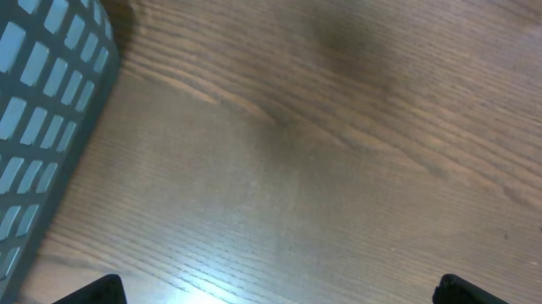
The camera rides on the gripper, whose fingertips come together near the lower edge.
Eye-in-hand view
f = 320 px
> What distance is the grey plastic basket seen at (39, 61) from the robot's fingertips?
Around 20.9 cm, I'd say.
